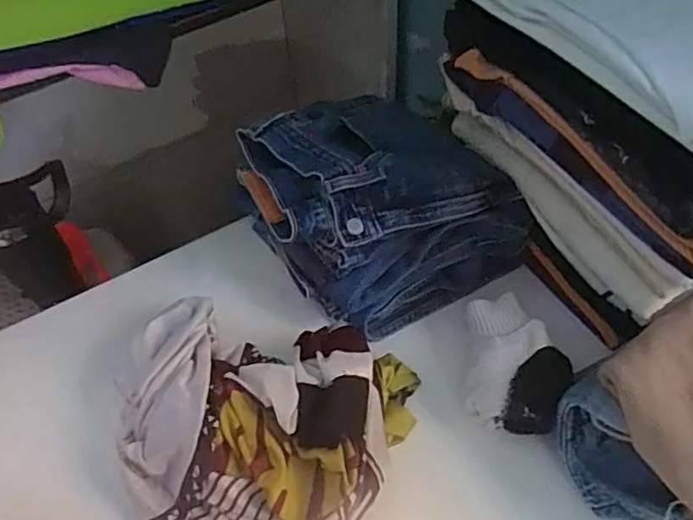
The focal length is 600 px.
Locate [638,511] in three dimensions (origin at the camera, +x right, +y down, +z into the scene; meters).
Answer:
(0.235, 0.202, 0.475)

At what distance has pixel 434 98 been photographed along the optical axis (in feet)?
2.99

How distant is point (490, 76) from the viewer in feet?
1.87

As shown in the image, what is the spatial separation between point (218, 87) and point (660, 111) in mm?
865

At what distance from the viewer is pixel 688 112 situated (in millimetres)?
406

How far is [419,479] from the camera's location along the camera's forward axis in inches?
22.01

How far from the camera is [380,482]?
0.53 m

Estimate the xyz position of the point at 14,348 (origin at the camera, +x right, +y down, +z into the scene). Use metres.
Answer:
(-0.365, 0.097, 0.669)

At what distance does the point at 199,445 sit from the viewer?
0.52m

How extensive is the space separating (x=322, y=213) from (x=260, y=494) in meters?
0.26

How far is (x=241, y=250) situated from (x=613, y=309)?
42.1cm

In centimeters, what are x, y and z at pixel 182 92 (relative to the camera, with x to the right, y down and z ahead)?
(-29.9, -30.7, 110.4)

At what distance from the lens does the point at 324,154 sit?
62.3 cm

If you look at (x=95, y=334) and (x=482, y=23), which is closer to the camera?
(x=482, y=23)

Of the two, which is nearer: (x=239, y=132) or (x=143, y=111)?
(x=239, y=132)

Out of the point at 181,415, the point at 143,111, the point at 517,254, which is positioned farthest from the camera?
the point at 143,111

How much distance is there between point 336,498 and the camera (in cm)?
49.5

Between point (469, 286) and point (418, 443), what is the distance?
0.609 feet

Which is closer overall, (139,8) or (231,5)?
(139,8)

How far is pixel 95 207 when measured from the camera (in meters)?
1.12

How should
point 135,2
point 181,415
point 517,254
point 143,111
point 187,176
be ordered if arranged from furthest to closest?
point 187,176 → point 143,111 → point 517,254 → point 135,2 → point 181,415

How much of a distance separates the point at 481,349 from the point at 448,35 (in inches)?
12.67

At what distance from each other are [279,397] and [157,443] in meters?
0.11
